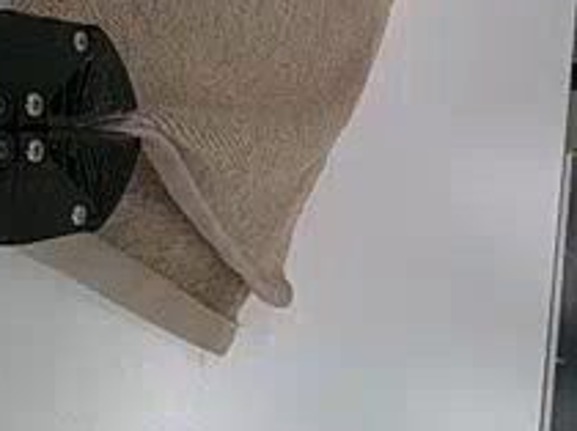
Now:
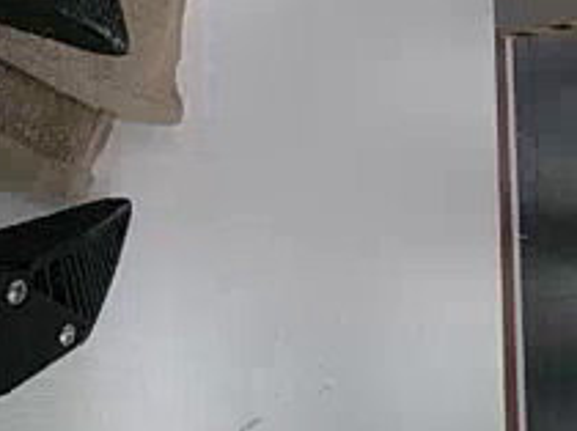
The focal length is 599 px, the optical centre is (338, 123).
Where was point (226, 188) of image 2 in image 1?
[305, 332]
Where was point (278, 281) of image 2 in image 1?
[335, 425]
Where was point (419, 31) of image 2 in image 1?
[493, 182]
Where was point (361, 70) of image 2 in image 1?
[436, 220]
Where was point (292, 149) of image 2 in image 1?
[366, 296]
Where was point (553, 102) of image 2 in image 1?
out of view
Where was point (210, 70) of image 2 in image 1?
[308, 221]
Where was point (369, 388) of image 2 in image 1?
out of view
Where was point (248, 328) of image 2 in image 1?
out of view
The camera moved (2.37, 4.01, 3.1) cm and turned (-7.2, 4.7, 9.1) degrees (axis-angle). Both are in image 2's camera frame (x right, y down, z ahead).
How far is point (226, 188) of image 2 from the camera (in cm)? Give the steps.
Match in image 1: (305, 332)
Lens distortion: small
Corrected for the turn = (305, 332) rotated by (7.2, -4.7, -9.1) degrees = (284, 258)
Disparity in y = 258 − 188 = 70 px
Pixels from centre = 258 − 123 = 135 px
Depth = (focal length × move down − pixels from centre × move ahead) / disparity = (599 × 4.01 − 135 × 3.1) / 70 = (2401.99 − 418.5) / 70 = 1983.49 / 70 = 28.3 cm
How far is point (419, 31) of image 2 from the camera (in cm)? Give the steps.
Match in image 1: (493, 182)
Lens distortion: small
Corrected for the turn = (493, 182) rotated by (7.2, -4.7, -9.1) degrees = (443, 86)
Disparity in y = 86 − 31 = 55 px
Pixels from centre = 86 − 123 = -37 px
Depth = (focal length × move down − pixels from centre × move ahead) / disparity = (599 × 4.01 − (-37) × 3.1) / 55 = (2401.99 − (-114.7)) / 55 = 2516.69 / 55 = 45.8 cm
